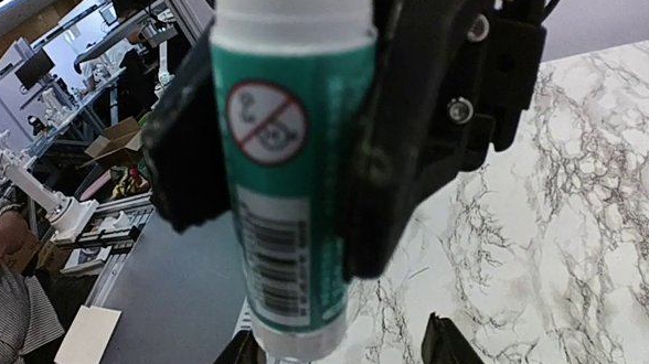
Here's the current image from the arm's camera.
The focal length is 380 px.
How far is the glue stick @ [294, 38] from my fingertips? Approximately 86 millimeters.
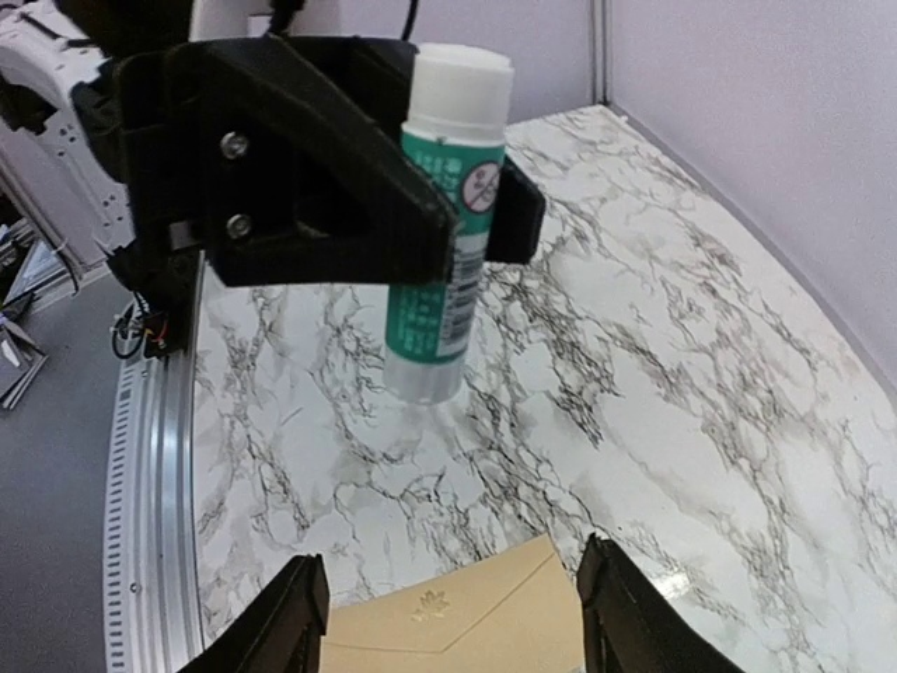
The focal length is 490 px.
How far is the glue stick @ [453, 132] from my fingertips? Approximately 87 millimeters.
